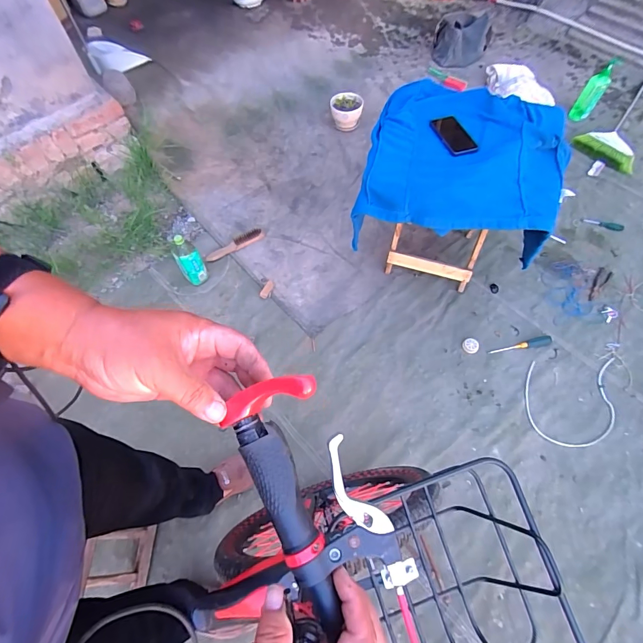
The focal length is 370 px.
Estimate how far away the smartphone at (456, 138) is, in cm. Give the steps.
Opposite edges: (440, 118), (467, 153)
Physical size across the line of sight ≈ 12.3 cm
Apparent size = √((467 - 440)² + (153 - 118)²) = 44 px
Depth = focal length × physical size / apparent size = 370 × 12.3 / 44 = 103.4 cm
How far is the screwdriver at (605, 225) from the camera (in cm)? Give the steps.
Opposite edges: (582, 219), (624, 229)
Physical size across the line of sight ≈ 16.4 cm
Apparent size = √((624 - 582)² + (229 - 219)²) = 43 px
Depth = focal length × physical size / apparent size = 370 × 16.4 / 43 = 141.1 cm
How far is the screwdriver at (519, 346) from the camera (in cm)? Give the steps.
Opposite edges: (488, 353), (551, 338)
Physical size across the line of sight ≈ 21.6 cm
Apparent size = √((551 - 488)² + (353 - 338)²) = 65 px
Depth = focal length × physical size / apparent size = 370 × 21.6 / 65 = 123.0 cm
